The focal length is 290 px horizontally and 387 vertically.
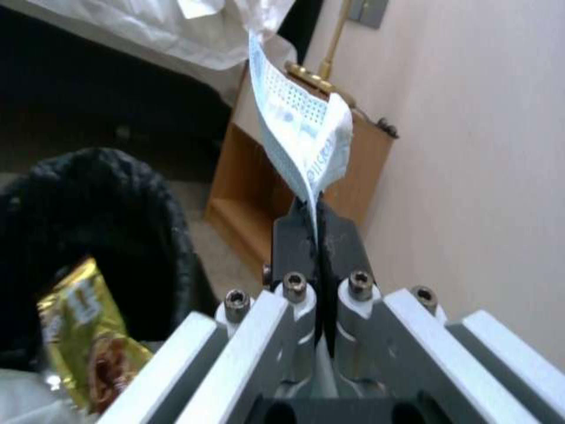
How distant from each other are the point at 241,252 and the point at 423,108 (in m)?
0.69

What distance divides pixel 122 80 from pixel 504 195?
3.504ft

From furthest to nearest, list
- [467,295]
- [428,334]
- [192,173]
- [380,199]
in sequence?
[192,173] → [380,199] → [467,295] → [428,334]

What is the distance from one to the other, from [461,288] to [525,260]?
0.17 metres

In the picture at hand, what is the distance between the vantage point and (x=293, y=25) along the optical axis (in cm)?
116.1

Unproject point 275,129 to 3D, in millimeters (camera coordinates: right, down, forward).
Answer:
(-3, -28, 127)

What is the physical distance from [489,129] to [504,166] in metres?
0.09

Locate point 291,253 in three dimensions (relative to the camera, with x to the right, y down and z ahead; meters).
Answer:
(0.003, 0.011, 0.106)

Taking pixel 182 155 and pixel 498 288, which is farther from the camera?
pixel 182 155

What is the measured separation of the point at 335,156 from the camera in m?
0.13

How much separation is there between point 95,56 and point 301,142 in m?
0.76

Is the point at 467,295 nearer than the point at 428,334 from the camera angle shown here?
No

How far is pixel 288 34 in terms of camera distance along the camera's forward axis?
1172 mm

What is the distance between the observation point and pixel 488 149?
823 mm

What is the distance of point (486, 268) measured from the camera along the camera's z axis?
2.729ft

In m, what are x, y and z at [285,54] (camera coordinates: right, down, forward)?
(0.012, -0.463, 1.114)

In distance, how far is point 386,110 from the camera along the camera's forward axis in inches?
39.33

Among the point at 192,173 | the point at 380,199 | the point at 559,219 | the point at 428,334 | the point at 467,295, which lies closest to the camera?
the point at 428,334

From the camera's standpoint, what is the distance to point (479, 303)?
843 millimetres

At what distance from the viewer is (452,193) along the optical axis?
881mm

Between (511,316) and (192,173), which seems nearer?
(511,316)

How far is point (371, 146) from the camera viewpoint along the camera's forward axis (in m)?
0.79

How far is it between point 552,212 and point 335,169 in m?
0.91
